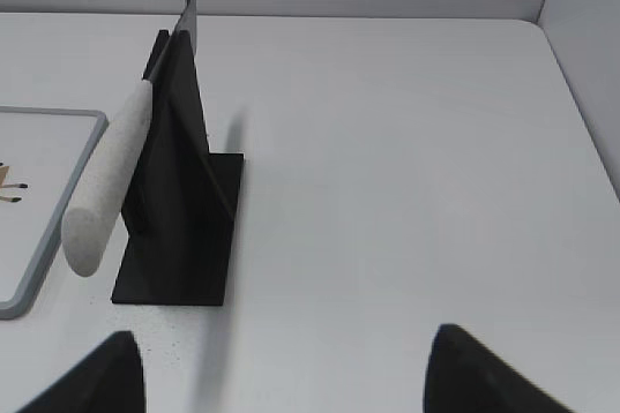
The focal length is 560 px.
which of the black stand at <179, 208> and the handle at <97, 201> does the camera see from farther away The black stand
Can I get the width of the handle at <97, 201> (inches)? Approx. 0.8 inches
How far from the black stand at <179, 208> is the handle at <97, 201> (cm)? Approx. 13.5 centimeters
